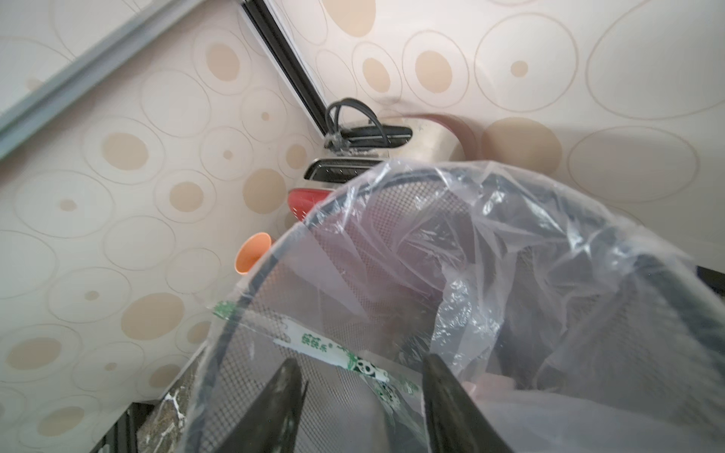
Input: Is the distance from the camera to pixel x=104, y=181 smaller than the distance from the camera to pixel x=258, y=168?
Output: yes
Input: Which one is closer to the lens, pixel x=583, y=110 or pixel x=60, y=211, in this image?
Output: pixel x=583, y=110
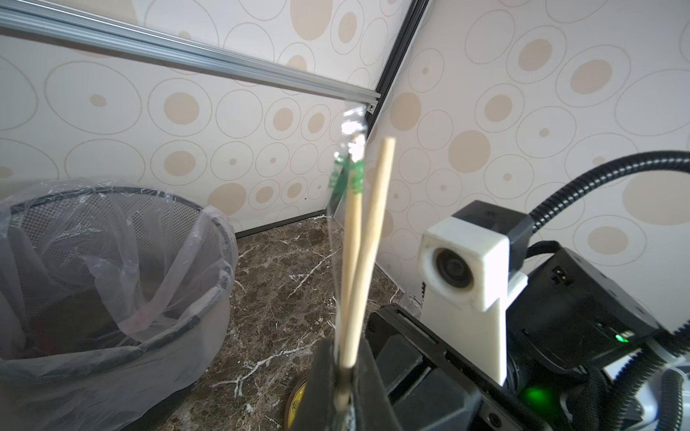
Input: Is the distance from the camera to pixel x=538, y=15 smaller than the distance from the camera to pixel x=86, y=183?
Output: no
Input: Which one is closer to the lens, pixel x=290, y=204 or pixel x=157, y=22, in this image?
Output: pixel x=157, y=22
